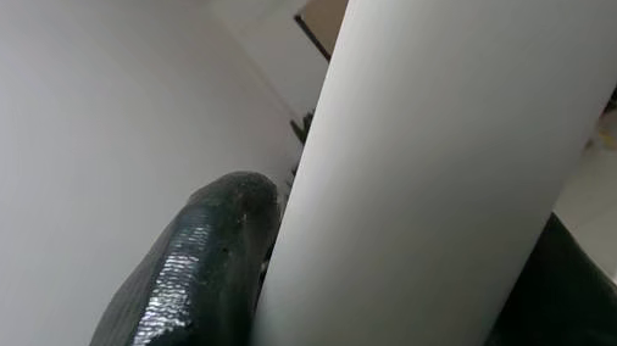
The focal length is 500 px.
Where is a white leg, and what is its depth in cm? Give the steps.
Location: (451, 130)
Edge pixels: (317, 110), (563, 184)
Apparent size = sqrt((563 - 317)^2 + (184 - 110)^2) = 257 px
Physical size: about 3.2 cm
Distance = focal length * physical size / apparent size = 500 * 3.2 / 257 = 6.2 cm
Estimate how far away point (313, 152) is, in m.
0.064
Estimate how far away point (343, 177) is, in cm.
6.0
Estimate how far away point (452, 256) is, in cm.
6.0
